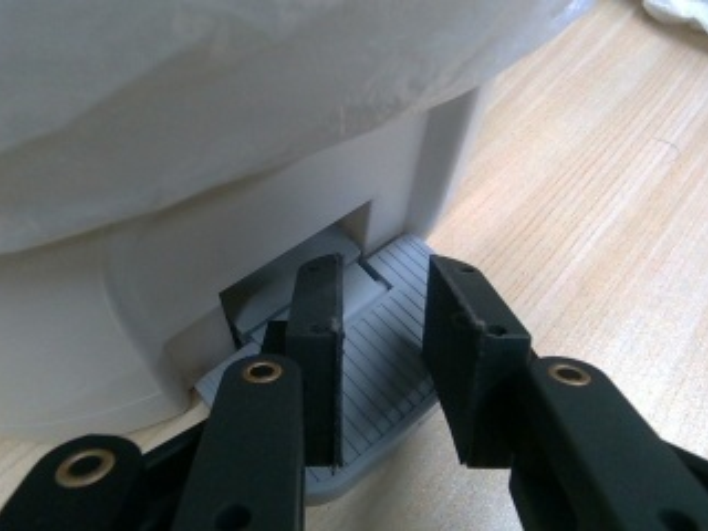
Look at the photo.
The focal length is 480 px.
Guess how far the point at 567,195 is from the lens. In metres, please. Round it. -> 0.16 m.
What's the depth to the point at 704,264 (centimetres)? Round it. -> 14 cm.
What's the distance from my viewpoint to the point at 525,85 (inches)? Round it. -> 8 in.
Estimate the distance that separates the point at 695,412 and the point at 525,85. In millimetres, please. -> 137 mm.
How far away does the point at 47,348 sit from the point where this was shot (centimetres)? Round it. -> 6 cm.
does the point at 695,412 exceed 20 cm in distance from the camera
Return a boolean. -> False
